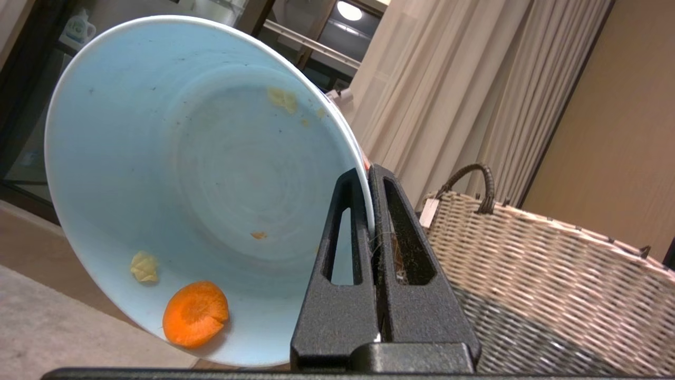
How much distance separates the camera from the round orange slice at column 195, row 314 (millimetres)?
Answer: 161
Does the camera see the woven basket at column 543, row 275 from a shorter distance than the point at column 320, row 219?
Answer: nope
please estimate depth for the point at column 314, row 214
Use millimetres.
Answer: 182
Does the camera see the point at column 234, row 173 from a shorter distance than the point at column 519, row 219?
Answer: yep
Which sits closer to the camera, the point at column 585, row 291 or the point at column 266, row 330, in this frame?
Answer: point at column 266, row 330
